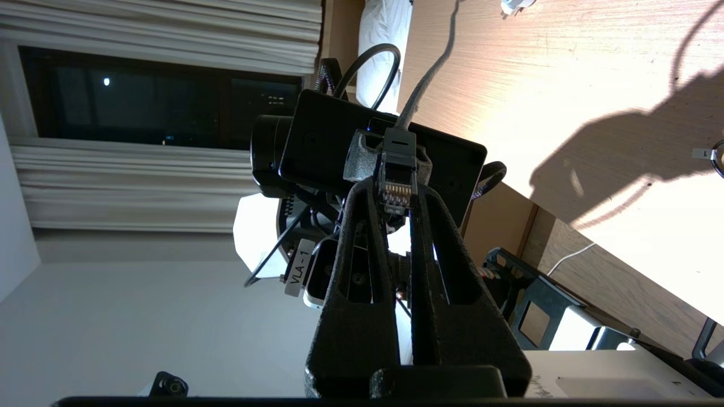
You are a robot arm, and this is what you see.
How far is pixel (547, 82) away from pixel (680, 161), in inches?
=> ~9.6 inches
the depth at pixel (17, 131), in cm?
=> ~231.3 centimeters
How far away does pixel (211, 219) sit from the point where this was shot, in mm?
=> ~2807 millimeters
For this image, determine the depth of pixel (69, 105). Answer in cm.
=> ~238.2 centimeters
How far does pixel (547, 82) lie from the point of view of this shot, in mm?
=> ~570 millimeters
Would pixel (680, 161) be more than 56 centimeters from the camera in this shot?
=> no
